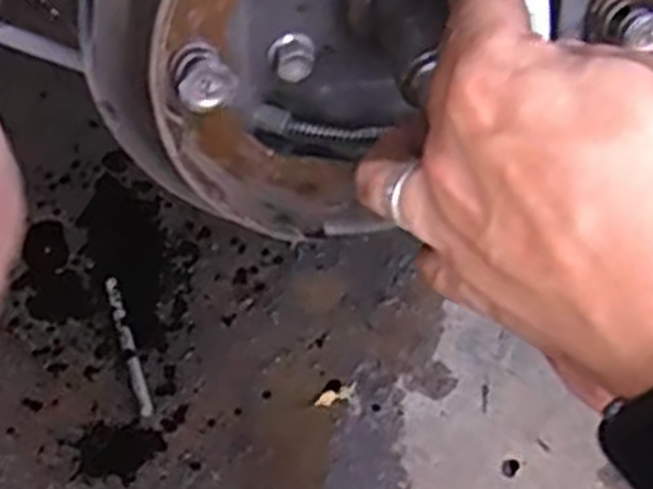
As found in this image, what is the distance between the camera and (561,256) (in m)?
0.242

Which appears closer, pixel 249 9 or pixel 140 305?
pixel 249 9

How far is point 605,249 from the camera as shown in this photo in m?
0.234

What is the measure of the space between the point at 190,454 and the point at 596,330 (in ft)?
1.946

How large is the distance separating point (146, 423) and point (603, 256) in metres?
0.625

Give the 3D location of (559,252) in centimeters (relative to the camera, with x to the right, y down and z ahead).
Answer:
(5.9, 0.2, 24.2)

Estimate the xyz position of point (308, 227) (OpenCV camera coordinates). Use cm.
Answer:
(-0.8, -0.7, 40.6)

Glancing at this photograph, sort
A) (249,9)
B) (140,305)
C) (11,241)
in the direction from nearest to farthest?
1. (11,241)
2. (249,9)
3. (140,305)

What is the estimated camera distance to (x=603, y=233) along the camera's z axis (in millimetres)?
234

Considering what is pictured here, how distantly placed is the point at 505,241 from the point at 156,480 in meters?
0.575

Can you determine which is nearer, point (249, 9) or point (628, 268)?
point (628, 268)

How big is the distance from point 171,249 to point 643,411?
2.352ft

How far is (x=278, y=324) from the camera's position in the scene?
0.856 metres

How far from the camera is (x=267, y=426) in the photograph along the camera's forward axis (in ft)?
2.610

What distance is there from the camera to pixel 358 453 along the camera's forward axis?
0.784 metres

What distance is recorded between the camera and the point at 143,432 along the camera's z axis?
0.795 metres

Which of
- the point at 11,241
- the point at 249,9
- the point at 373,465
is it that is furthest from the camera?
the point at 373,465

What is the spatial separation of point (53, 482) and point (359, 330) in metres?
0.290

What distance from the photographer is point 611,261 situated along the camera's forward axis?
0.764ft

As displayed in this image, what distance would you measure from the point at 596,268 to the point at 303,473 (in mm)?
571

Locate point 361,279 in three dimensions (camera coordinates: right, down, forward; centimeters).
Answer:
(3.2, 3.3, 88.9)

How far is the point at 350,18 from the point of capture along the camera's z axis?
360 millimetres

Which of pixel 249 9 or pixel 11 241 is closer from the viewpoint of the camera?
pixel 11 241
